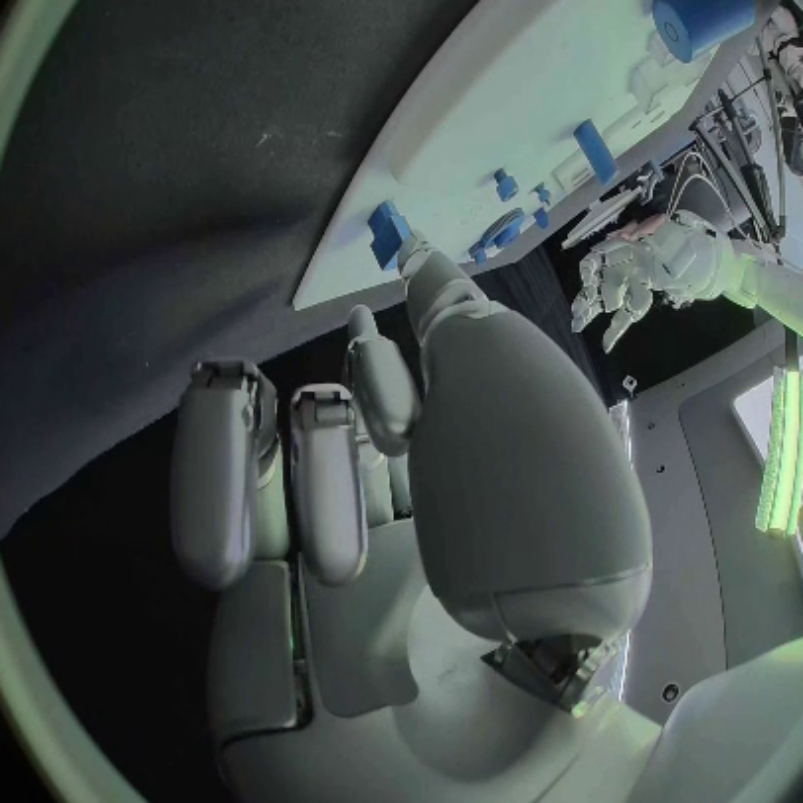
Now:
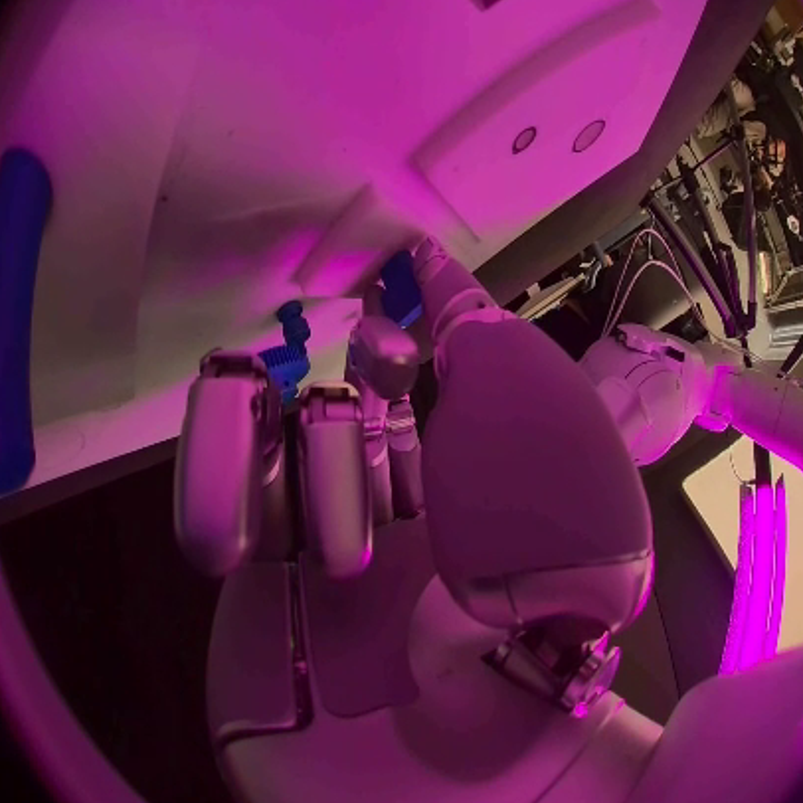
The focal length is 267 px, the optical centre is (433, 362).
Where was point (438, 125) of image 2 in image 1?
[612, 122]
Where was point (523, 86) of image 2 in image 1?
[639, 111]
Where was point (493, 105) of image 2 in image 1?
[629, 117]
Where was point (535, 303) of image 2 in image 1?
[594, 216]
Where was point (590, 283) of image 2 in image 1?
[647, 196]
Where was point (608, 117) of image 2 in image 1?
[665, 108]
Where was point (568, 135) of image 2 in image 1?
[649, 118]
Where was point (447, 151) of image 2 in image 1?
[614, 131]
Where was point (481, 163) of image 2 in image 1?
[620, 133]
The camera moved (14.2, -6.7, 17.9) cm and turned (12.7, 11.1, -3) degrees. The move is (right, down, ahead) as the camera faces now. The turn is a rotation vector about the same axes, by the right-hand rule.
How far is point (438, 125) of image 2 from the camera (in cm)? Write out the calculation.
In image 1: (612, 122)
Lens distortion: too large to triangulate
Estimated depth ≈ 8.0 cm
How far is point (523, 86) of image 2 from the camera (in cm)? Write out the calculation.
In image 1: (639, 111)
Lens distortion: too large to triangulate
Estimated depth ≈ 7.1 cm
